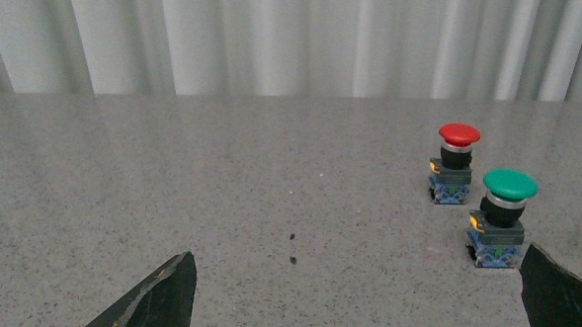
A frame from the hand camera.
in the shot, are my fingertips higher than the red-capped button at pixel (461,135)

No.

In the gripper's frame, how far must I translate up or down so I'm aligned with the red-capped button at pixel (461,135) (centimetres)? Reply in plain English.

It's 8.1cm down in the gripper's frame.

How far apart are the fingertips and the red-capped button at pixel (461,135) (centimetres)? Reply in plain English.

Something like 30.5cm.

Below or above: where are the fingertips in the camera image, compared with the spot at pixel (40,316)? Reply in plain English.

The fingertips appear above the spot at pixel (40,316) in the camera image.

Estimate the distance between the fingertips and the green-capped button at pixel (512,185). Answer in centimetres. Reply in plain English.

About 23.6cm.

